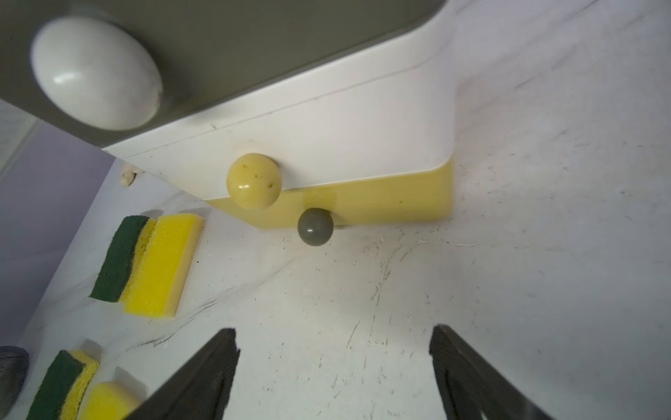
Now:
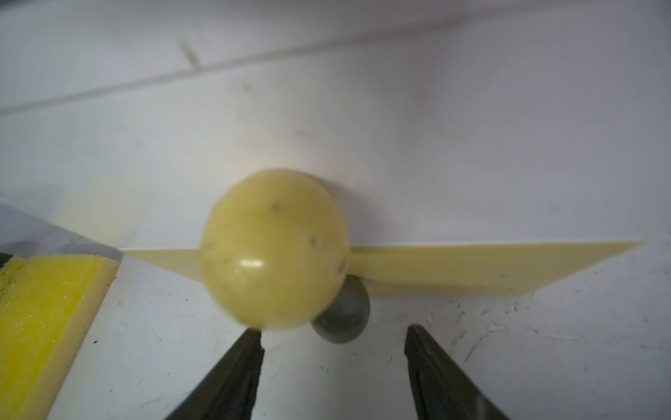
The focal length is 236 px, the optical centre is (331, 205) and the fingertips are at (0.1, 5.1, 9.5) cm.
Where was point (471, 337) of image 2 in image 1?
[405, 248]
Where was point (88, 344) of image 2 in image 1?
[194, 263]
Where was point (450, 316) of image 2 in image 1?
[395, 236]
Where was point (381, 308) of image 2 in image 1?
[352, 233]
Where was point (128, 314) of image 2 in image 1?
[212, 247]
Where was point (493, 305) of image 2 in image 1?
[423, 228]
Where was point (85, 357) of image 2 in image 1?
[194, 270]
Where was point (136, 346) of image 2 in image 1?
[218, 263]
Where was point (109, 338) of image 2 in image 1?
[204, 259]
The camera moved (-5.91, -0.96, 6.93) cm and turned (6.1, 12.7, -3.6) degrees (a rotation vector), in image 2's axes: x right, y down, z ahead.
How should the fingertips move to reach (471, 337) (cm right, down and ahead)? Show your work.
In image 1: (405, 248)
Lens distortion: small
Corrected for the turn = (405, 248) rotated by (-6.1, -12.7, 3.6) degrees = (348, 275)
Parallax in x = 348 - 471 = -123 px
Pixels from centre = 348 - 331 = 17 px
Depth = (focal length * move right - pixels from centre * move ahead) / parallax = (236 * (-5.91) - 17 * 6.93) / (-123) = (-1394.76 - 117.81) / (-123) = -1512.57 / (-123) = 12.3 cm
Right of the camera: about 7.3 cm
Down from the camera: about 6.5 cm
Offset = (right, down, depth) - fingertips = (7.3, 6.5, 12.3) - (0.1, 5.1, 9.5) = (7.2, 1.4, 2.8) cm
Would the fingertips close on that exact spot? no
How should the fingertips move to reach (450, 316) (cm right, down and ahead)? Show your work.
In image 1: (395, 236)
Lens distortion: small
Corrected for the turn = (395, 236) rotated by (-6.1, -12.7, 3.6) degrees = (339, 263)
Parallax in x = 339 - 450 = -111 px
Pixels from centre = 339 - 331 = 8 px
Depth = (focal length * move right - pixels from centre * move ahead) / parallax = (236 * (-5.91) - 8 * 6.93) / (-111) = (-1394.76 - 55.44) / (-111) = -1450.2 / (-111) = 13.1 cm
Right of the camera: about 6.6 cm
Down from the camera: about 5.8 cm
Offset = (right, down, depth) - fingertips = (6.6, 5.8, 13.1) - (0.1, 5.1, 9.5) = (6.5, 0.7, 3.6) cm
Would the fingertips close on that exact spot? no
